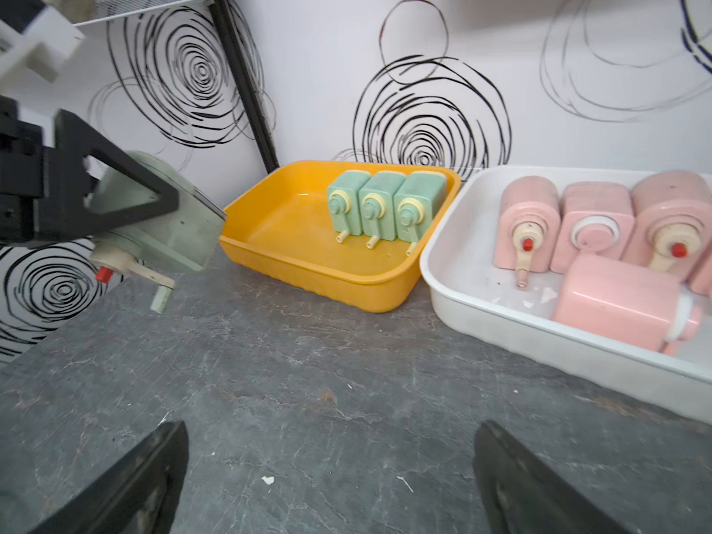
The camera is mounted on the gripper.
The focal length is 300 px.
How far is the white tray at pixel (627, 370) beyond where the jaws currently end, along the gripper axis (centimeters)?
9.8 cm

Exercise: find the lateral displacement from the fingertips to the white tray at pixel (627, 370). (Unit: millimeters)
212 mm to the right

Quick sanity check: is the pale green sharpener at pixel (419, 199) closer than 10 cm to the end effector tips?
no

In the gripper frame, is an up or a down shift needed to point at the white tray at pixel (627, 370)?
down

